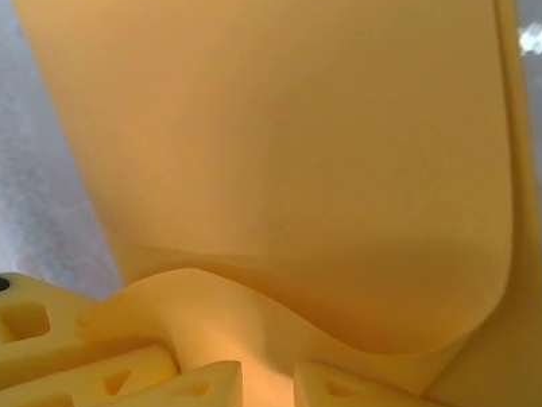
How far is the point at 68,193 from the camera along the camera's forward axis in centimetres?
13.4

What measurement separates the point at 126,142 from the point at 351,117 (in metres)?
0.054

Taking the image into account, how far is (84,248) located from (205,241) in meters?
0.054

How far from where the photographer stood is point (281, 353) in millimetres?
92

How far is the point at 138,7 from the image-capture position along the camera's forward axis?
8.8cm

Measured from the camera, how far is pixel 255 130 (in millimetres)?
80

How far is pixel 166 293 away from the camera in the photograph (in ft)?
0.346

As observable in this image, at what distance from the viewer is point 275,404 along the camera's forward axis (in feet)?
0.323

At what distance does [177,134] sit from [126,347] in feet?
0.161

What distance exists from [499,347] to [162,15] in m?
0.069

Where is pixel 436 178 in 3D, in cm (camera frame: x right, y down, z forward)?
(2.0, -0.3, 6.3)

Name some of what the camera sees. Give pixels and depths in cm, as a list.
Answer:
- sheet [268, 58]: 7.3 cm

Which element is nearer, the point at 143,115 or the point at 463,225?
the point at 463,225

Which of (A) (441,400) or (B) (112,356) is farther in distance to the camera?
(B) (112,356)

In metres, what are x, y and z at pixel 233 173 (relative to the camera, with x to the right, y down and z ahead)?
(-0.006, -0.005, 0.087)

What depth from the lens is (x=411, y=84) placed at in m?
0.061

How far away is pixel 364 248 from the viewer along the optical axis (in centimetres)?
7.4

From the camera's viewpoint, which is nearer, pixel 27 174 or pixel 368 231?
pixel 368 231
